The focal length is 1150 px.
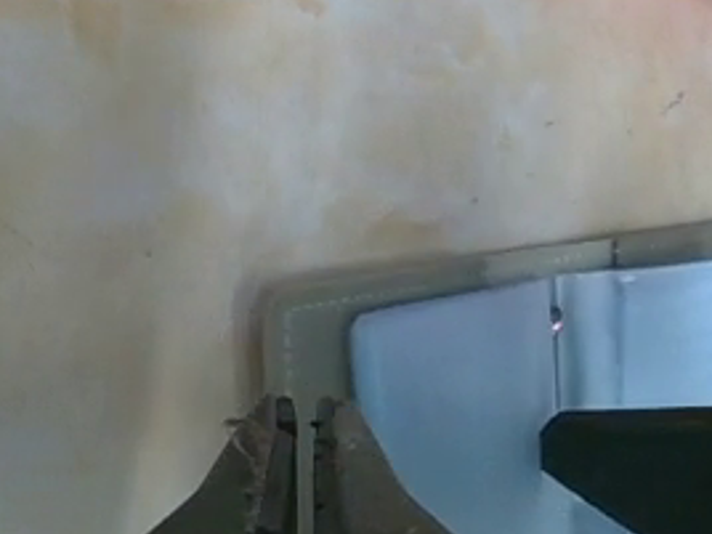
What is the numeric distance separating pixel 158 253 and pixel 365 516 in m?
0.092

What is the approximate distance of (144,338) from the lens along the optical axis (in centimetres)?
18.6

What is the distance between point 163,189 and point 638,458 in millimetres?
102

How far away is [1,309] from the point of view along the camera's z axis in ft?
0.555

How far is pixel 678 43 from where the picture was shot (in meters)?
0.284

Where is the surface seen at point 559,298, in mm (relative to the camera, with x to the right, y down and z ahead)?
(42, 7, 244)

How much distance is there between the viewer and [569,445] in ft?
0.747

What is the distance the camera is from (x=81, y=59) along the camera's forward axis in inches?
6.98

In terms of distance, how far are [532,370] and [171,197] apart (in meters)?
0.091

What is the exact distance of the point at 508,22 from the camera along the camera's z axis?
0.798 feet

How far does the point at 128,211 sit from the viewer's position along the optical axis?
184 mm

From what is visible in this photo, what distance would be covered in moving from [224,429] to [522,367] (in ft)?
0.233

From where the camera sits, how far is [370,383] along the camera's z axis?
0.694ft

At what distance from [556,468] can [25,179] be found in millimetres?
121

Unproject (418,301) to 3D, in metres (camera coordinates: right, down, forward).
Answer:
(0.012, 0.007, 0.221)

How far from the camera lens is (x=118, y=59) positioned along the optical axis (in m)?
0.182

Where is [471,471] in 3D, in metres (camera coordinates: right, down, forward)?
(0.023, 0.041, 0.231)

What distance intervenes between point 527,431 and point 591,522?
29 mm
